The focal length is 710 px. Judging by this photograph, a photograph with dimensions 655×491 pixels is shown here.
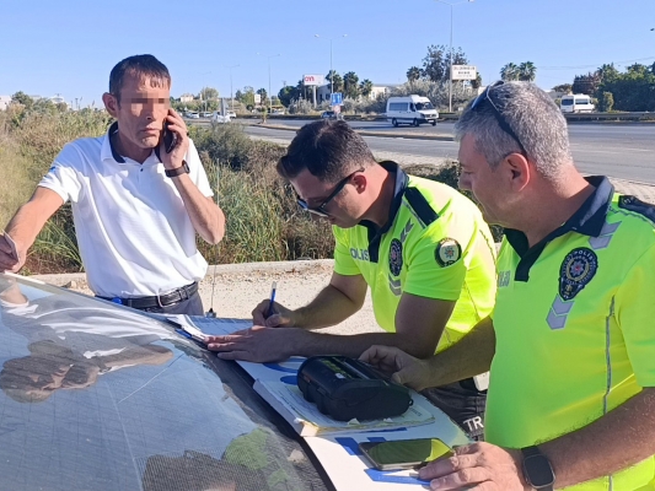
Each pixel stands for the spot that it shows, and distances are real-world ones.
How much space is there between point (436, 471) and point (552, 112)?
0.88m

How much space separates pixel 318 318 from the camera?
2781 mm

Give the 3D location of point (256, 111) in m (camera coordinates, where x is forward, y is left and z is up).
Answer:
(79.28, 7.95, 15.01)

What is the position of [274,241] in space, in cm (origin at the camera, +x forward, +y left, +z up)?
(831, 62, 5)

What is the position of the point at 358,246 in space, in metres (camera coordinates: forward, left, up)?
(2.63, -0.11, 0.00)

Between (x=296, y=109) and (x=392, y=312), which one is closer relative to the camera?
(x=392, y=312)

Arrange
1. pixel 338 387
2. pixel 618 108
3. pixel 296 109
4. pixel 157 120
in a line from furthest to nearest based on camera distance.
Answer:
pixel 296 109 → pixel 618 108 → pixel 157 120 → pixel 338 387

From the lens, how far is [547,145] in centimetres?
166

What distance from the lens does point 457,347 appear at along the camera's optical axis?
2.23 m

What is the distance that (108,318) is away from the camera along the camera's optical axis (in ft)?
6.98

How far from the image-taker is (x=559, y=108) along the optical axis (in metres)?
1.79

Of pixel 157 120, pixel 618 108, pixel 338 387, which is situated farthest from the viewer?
pixel 618 108

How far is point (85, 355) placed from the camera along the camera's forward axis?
5.71 ft

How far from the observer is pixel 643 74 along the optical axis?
55.4 metres

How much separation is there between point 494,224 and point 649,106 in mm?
58960

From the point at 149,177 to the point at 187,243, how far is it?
0.33 meters

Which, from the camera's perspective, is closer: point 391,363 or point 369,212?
point 391,363

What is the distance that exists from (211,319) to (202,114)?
52784mm

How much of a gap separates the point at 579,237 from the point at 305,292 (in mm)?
5168

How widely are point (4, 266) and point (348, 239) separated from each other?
122 centimetres

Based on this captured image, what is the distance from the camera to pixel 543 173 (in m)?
1.68

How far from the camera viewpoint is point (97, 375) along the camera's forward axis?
1.64m

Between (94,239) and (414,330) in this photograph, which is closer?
(414,330)
